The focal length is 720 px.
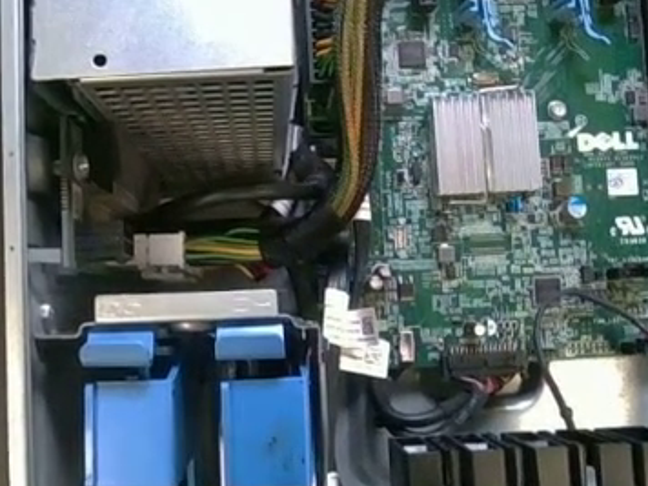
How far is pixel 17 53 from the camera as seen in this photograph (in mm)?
163

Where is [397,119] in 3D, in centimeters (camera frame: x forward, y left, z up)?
(32.4, -3.2, 5.5)

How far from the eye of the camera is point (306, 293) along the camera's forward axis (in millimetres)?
261

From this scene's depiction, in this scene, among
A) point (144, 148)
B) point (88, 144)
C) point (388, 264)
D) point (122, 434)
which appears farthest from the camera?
point (388, 264)

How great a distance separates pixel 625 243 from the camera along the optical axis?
0.33 m

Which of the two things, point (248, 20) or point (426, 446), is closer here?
point (248, 20)

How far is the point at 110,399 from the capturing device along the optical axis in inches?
6.66

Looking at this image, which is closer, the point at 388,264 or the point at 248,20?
the point at 248,20

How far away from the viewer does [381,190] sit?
0.32 metres

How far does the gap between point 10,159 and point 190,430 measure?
0.08m

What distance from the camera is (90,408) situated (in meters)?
0.17

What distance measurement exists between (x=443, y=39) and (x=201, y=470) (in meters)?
0.22

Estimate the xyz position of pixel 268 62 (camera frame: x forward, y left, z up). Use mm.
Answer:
(170, 13, 43)

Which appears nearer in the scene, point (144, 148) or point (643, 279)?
point (144, 148)

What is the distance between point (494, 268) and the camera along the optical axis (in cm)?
32.2

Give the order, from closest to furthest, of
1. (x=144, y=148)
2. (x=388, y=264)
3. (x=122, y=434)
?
(x=122, y=434) → (x=144, y=148) → (x=388, y=264)

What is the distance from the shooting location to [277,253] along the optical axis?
24.8 cm

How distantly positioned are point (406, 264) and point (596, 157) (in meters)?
0.10

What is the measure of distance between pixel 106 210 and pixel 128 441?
0.255 feet

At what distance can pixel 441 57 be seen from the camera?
0.33 metres

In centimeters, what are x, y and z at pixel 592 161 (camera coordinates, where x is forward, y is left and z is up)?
(33.0, -11.7, 3.6)

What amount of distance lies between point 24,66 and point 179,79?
3.7 cm

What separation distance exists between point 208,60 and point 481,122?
178 mm
